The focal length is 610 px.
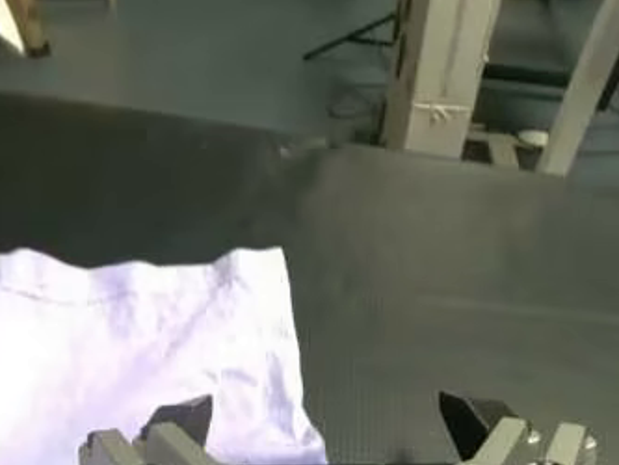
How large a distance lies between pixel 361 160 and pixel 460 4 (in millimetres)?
726

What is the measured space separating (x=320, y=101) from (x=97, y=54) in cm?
83.2

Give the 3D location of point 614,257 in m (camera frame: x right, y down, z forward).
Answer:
(0.165, 0.014, 0.332)

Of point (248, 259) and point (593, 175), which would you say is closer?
point (248, 259)

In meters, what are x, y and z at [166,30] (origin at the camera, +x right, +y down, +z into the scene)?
(-0.550, -0.771, 2.375)

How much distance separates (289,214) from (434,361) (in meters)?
0.12

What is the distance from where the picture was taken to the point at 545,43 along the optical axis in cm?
252.5

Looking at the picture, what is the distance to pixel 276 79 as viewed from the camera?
214.2cm

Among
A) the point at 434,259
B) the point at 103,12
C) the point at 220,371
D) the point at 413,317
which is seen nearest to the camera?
the point at 220,371

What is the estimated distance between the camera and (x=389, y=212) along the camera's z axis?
347 mm

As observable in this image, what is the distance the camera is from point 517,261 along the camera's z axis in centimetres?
32.5

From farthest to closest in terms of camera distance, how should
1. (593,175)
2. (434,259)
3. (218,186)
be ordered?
1. (593,175)
2. (218,186)
3. (434,259)

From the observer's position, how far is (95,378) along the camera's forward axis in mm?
250

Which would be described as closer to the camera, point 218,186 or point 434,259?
point 434,259

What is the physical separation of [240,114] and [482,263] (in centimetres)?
171.4

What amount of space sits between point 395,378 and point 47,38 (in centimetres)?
236.3

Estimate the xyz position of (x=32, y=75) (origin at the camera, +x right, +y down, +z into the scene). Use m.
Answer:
(-0.932, -0.526, 2.060)

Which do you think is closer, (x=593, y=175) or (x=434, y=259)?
(x=434, y=259)

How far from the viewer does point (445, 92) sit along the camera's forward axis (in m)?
1.10

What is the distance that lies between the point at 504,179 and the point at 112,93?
1.84 m

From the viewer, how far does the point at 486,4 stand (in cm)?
99.6

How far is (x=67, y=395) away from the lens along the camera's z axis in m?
0.24

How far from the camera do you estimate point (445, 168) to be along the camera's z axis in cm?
38.4
